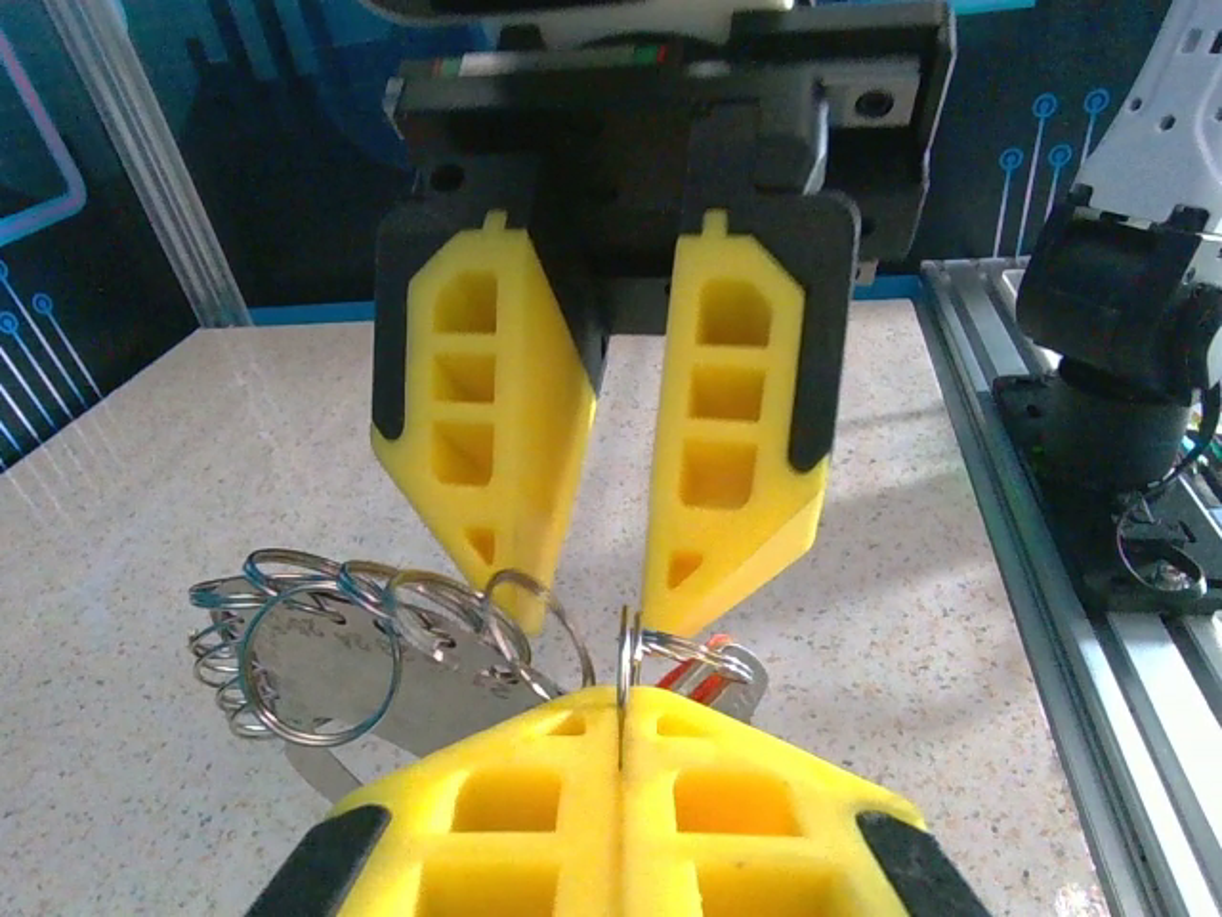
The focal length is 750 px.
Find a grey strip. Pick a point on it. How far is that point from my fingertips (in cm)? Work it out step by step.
Where the fingertips would meet: pixel (620, 730), depth: about 9.3 cm
Grey strip: pixel (107, 42), depth: about 65.9 cm
Ahead = object depth - fingertip depth = 65.9 - 9.3 = 56.6 cm
Right of the fingertips: about -45.2 cm
Down from the fingertips: about -40.5 cm
Distance = sqrt(ahead^2 + right^2 + down^2) = sqrt(56.6^2 + (-45.2)^2 + (-40.5)^2) = 83.0 cm
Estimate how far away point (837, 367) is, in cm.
10.5
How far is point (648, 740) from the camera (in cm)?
7.6
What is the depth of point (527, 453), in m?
0.118
